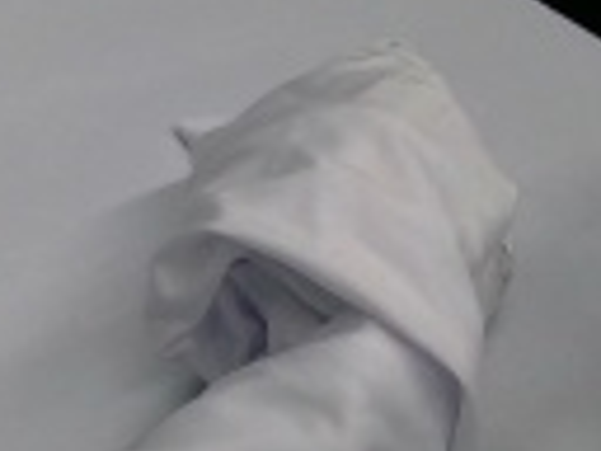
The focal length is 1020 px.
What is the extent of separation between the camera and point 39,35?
1.157 ft

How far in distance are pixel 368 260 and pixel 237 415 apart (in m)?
0.04

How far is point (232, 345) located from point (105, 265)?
6.7cm

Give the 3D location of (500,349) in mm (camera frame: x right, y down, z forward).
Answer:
(57, 36, 311)

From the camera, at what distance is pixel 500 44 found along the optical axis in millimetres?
470

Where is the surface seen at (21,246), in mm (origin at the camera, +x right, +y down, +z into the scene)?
(-77, 6, 273)

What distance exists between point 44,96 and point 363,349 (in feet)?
0.59

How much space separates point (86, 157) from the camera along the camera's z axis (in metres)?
0.31

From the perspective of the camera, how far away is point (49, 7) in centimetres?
36.9

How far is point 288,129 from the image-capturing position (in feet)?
0.76

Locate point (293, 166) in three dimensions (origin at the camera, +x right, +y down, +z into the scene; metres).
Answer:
(-0.002, -0.012, 0.215)

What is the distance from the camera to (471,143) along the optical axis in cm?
24.4

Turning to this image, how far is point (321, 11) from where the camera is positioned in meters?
0.44

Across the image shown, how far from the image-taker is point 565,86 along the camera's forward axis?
1.502 ft

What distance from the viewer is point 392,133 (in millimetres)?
223
